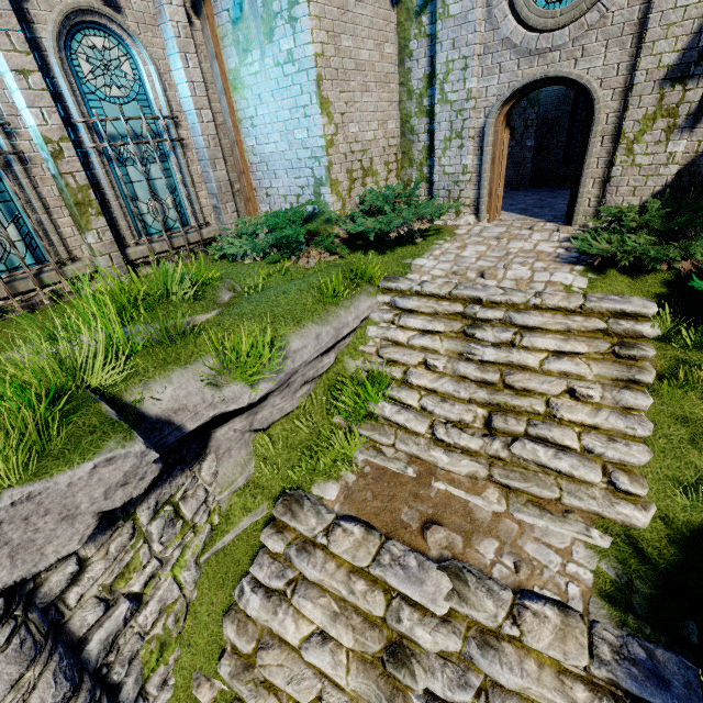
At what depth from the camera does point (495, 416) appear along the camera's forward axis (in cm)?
523

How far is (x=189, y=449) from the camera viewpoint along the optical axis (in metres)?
4.98

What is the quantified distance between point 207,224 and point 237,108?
284cm

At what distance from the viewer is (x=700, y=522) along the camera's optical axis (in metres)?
4.07

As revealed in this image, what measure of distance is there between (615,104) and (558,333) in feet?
15.6

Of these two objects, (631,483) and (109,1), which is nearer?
(631,483)

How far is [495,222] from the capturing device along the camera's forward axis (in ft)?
29.3

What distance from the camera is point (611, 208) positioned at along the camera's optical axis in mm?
6285

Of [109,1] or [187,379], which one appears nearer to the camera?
[187,379]

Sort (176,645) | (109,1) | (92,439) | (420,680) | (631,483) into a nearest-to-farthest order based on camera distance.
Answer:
(92,439) → (420,680) → (631,483) → (176,645) → (109,1)

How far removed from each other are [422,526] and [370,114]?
8.78m

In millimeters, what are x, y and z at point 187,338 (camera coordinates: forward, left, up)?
(5074, 2371, 182)

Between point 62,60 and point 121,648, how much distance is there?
9125 mm

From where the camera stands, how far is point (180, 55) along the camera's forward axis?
721 cm

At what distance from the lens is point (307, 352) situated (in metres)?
5.47

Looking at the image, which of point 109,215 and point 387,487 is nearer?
point 387,487

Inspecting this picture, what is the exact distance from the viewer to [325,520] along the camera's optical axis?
488 cm

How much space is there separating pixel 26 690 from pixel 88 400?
8.27 feet

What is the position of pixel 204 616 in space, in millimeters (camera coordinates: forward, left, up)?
(4793, 2000, -3617)

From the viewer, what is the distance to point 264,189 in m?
9.20

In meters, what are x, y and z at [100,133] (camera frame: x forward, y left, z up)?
(6.91, 4.93, 4.29)

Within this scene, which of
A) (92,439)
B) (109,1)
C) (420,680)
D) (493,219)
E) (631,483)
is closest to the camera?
(92,439)

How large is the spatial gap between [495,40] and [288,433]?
8863mm
